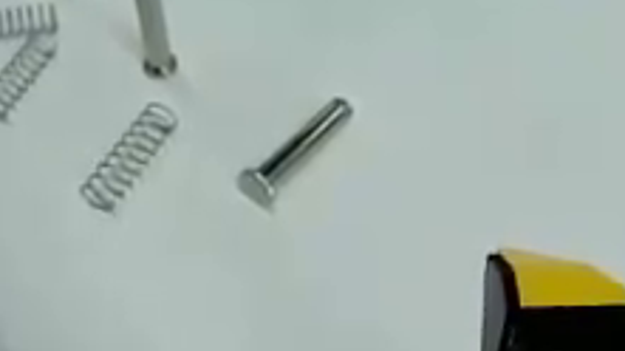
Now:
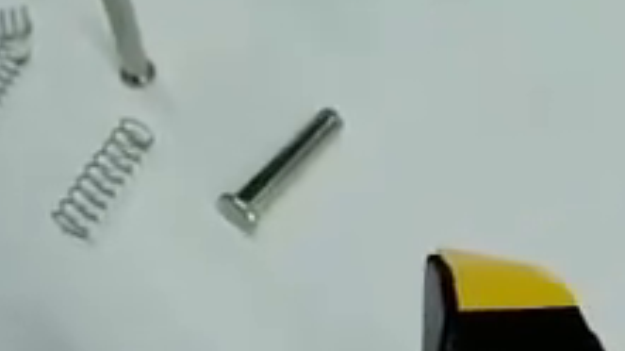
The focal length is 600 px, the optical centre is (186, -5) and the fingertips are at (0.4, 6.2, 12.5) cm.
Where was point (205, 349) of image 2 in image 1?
[226, 312]
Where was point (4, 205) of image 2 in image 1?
[30, 183]
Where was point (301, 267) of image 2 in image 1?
[316, 242]
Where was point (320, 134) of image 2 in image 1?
[332, 120]
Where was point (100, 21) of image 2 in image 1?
[127, 15]
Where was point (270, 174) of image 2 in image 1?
[287, 152]
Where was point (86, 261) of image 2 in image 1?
[112, 233]
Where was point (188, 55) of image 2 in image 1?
[207, 54]
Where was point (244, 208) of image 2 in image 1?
[264, 182]
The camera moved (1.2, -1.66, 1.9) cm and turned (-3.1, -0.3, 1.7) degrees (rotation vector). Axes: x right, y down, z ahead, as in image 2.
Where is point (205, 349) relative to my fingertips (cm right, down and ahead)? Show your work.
Match in image 1: (226, 312)
Lens distortion: too large to triangulate
Depth by eye ≈ 17.1 cm
Right of the camera ≈ 0.6 cm
Down from the camera ≈ 11.5 cm
From the fingertips = (right, down, depth) - fingertips = (0.6, 11.5, 17.1) - (0.4, 6.2, 12.5) = (0.2, 5.3, 4.6) cm
If I closed now, would that point be between the fingertips? no
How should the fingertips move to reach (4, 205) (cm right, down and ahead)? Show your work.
Match in image 1: (30, 183)
Lens distortion: too large to triangulate
Depth by eye ≈ 22.4 cm
Right of the camera ≈ -7.4 cm
Down from the camera ≈ 8.5 cm
From the fingertips = (right, down, depth) - fingertips = (-7.4, 8.5, 22.4) - (0.4, 6.2, 12.5) = (-7.8, 2.3, 9.9) cm
If I closed now, would that point be between the fingertips? no
